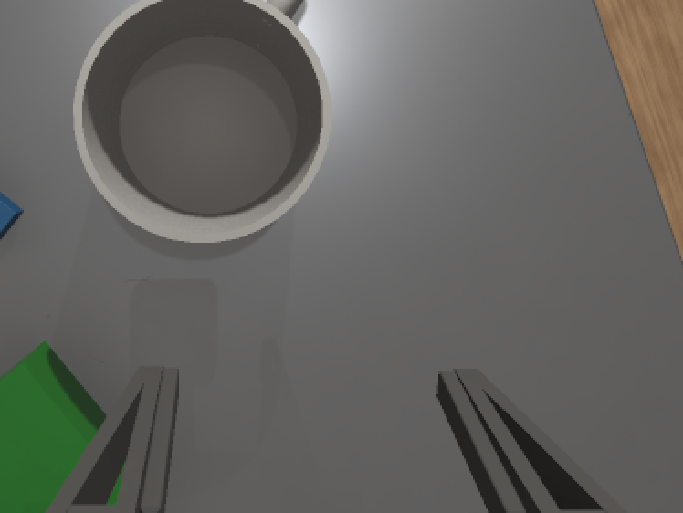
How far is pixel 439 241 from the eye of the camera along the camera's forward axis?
38.9 cm

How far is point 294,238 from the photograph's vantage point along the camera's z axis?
0.379 metres

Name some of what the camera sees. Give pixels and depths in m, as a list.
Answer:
- mug [205,108]: 0.361 m
- block [26,437]: 0.330 m

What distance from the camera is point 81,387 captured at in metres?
0.370

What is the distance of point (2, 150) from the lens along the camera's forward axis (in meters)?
0.353

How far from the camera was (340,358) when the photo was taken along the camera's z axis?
1.278ft

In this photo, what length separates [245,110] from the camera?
1.193 feet
